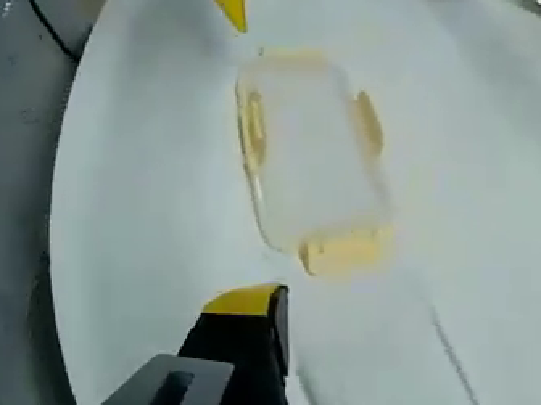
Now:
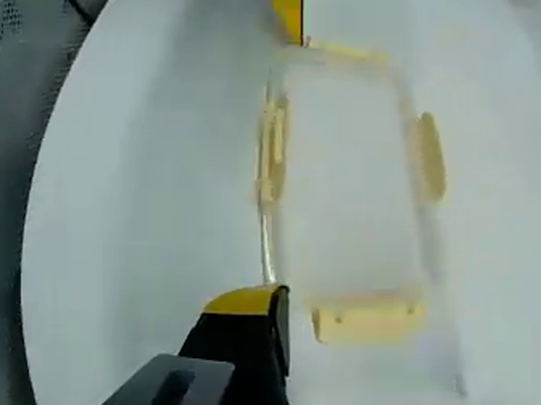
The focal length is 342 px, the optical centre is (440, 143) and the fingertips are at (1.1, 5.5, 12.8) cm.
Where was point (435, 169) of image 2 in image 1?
[375, 132]
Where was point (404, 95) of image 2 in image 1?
[343, 81]
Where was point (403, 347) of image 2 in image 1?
[374, 269]
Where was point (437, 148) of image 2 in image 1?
[374, 117]
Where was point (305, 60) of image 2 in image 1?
[265, 65]
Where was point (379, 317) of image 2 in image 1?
[351, 244]
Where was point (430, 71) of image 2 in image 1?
[362, 62]
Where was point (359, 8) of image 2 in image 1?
[296, 18]
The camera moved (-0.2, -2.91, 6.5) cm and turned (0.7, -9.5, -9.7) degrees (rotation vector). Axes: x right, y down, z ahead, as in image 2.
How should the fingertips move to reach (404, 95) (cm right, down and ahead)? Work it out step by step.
Match in image 1: (343, 81)
Lens distortion: too large to triangulate
Depth ~ 27.1 cm
Right of the camera = (x - centre x) * depth / focal length = (404 - 440) * 27.1 / 342 = -2.9 cm
Down from the camera = (y - centre y) * depth / focal length = (95 - 143) * 27.1 / 342 = -3.8 cm
From the fingertips = (right, down, depth) - fingertips = (-2.9, -3.8, 27.1) - (1.1, 5.5, 12.8) = (-4.0, -9.3, 14.3) cm
Between the fingers? no
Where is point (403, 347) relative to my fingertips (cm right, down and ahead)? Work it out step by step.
Match in image 1: (374, 269)
Lens distortion: too large to triangulate
Depth ~ 17.1 cm
Right of the camera ~ -2.1 cm
Down from the camera ~ 11.8 cm
From the fingertips = (right, down, depth) - fingertips = (-2.1, 11.8, 17.1) - (1.1, 5.5, 12.8) = (-3.2, 6.3, 4.3) cm
Between the fingers? no
